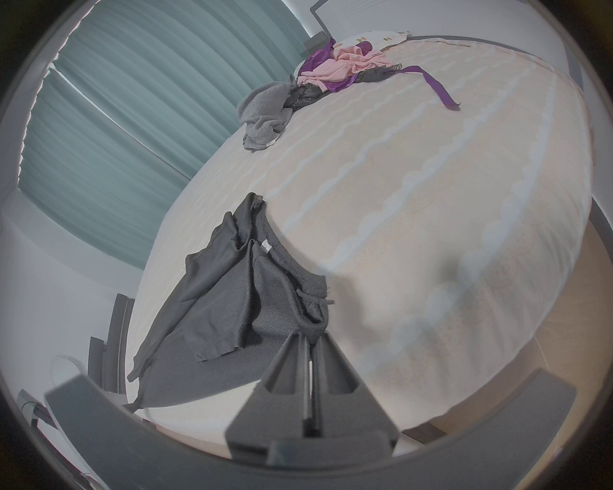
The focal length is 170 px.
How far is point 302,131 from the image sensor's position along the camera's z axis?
0.30m

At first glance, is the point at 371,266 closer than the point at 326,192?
Yes

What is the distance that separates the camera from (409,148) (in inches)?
5.55

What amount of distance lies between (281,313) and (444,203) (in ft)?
0.51

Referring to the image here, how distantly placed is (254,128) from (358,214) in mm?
339

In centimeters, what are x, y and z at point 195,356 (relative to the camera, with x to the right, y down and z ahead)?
(-14.0, 14.1, 16.0)

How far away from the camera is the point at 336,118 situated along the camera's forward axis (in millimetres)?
250

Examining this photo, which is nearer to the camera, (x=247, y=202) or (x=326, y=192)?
(x=326, y=192)

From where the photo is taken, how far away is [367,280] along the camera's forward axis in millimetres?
114

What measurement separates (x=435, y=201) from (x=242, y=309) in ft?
0.62

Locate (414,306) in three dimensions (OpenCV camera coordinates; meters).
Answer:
(0.069, 0.039, 0.090)

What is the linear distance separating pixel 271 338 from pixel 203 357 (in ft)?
0.36

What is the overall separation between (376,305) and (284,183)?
0.663 feet

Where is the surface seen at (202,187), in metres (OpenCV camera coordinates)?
(-0.433, -0.242, 0.600)

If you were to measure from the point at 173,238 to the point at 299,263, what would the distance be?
618 mm

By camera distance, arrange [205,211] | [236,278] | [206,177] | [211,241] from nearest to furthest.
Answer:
[236,278], [211,241], [205,211], [206,177]

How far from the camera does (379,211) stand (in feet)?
0.43

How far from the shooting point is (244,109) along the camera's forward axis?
364 millimetres

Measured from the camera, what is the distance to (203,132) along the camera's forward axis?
112.2cm

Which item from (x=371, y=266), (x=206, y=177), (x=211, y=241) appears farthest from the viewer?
(x=206, y=177)

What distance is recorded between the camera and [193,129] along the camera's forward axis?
1.07 metres

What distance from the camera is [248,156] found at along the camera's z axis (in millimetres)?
410

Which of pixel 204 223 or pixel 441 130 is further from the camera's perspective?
pixel 204 223
